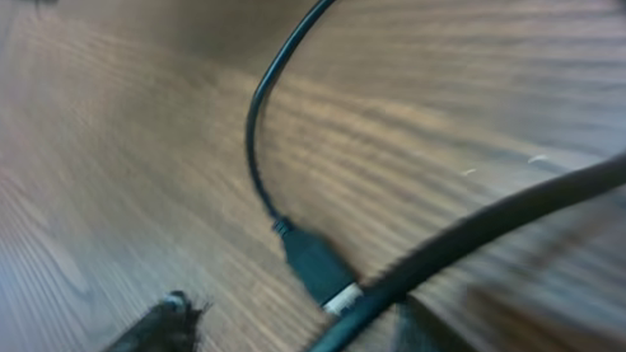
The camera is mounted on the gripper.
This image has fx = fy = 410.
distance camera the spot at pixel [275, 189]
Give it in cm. Looks like 18.0 cm.
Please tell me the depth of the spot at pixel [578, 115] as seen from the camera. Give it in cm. It's 11.7 cm away.
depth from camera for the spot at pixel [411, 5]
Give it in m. The depth is 0.157 m.
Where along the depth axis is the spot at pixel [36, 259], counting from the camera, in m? The depth is 0.319 m.
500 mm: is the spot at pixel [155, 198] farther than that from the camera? no
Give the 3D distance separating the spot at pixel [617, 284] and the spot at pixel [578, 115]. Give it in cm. That's roughly 4.6 cm.
